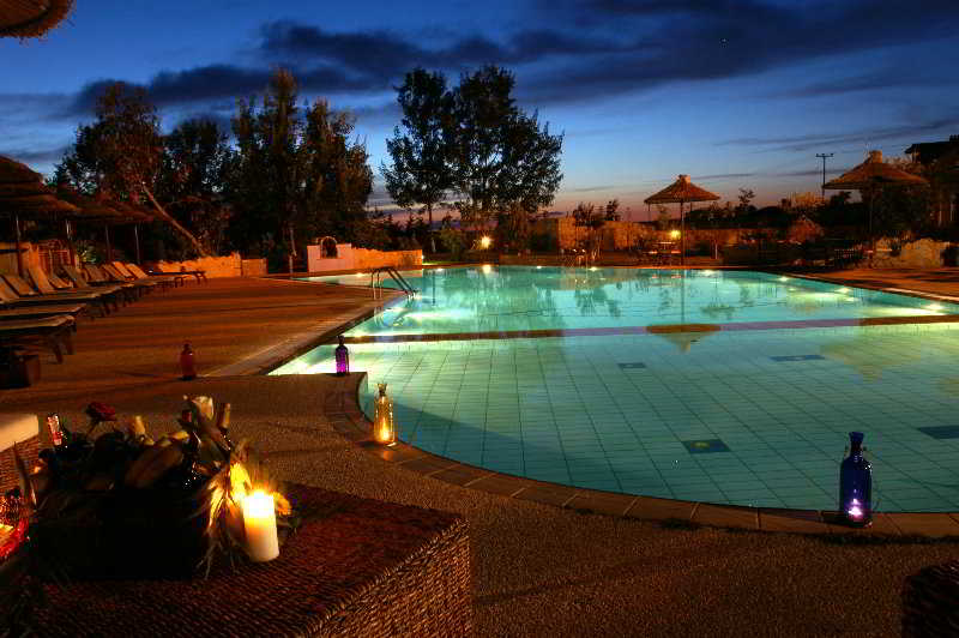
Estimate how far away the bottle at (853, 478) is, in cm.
218.3
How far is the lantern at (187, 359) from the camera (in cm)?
518.3
